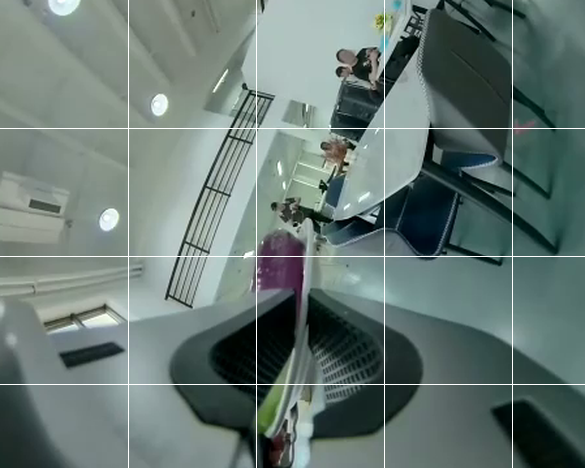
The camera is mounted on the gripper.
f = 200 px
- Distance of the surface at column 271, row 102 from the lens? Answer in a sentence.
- It's roughly 4.77 meters from the lens.
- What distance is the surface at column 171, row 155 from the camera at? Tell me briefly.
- Maybe 4.97 meters.
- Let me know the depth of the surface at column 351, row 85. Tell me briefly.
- 3.00 meters.
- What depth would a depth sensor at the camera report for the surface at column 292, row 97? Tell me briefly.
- 4.52 meters or so.
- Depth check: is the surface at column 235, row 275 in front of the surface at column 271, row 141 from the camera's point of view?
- nope
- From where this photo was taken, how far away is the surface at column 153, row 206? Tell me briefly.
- About 5.04 meters.
